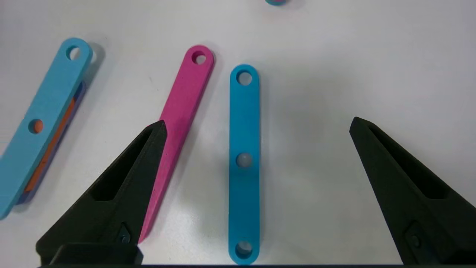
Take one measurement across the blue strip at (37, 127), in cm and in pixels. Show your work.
Real span ≈ 2.0 cm
Edges: (23, 120), (52, 135)
Apparent span = √((52 − 23)² + (135 − 120)²) = 33 px
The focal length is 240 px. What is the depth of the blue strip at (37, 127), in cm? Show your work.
Distance = focal length × real span / apparent span = 240 × 2.0 / 33 = 14.5 cm
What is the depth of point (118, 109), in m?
0.155
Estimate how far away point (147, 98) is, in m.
0.156
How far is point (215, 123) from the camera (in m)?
0.152
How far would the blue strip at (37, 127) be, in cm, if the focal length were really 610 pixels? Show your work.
Distance = focal length × real span / apparent span = 610 × 2.0 / 33 = 37.0 cm
